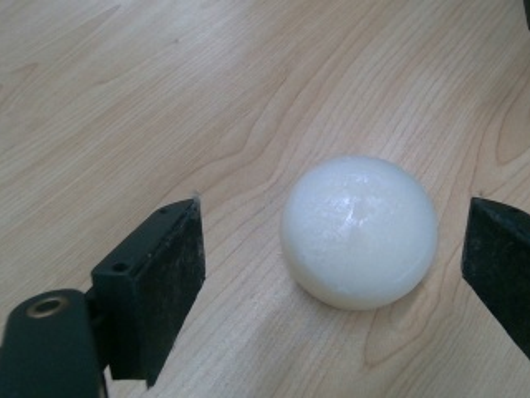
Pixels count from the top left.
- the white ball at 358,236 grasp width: 2.5 in.
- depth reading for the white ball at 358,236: 5.5 in.
